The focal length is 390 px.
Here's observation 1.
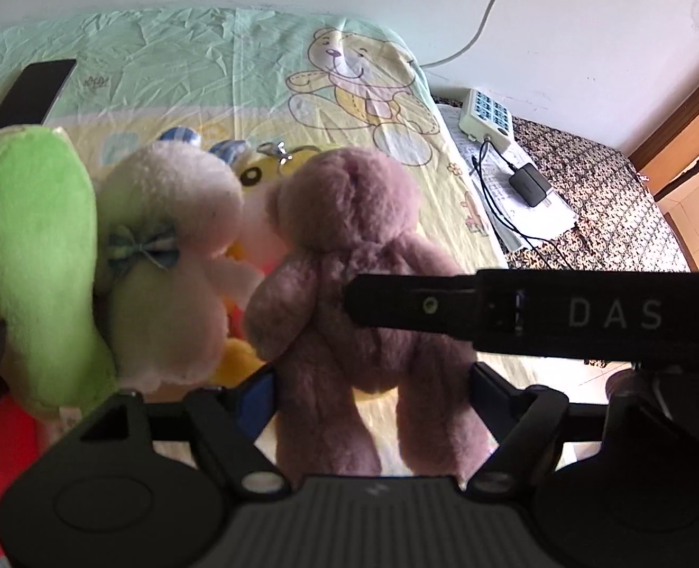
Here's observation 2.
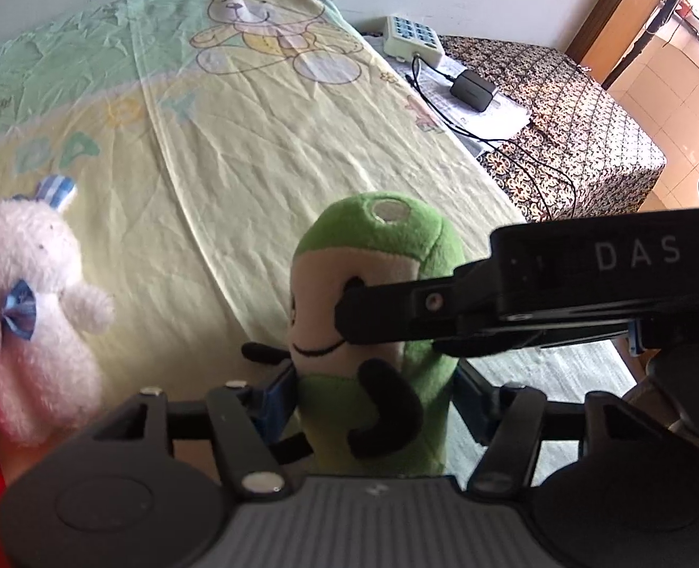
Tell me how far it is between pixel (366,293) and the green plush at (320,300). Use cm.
2.0 cm

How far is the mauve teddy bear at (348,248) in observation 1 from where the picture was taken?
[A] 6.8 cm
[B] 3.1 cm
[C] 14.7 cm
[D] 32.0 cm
[C]

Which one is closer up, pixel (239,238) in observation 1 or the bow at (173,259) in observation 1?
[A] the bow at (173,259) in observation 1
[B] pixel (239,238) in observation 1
[A]

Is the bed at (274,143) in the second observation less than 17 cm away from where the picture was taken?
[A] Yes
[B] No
[B]

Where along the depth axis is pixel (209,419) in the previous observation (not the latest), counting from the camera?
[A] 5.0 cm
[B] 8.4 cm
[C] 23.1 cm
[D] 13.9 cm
[B]

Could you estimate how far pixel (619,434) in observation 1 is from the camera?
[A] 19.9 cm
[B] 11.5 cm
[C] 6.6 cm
[C]

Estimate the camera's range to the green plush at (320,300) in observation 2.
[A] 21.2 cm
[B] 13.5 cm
[B]

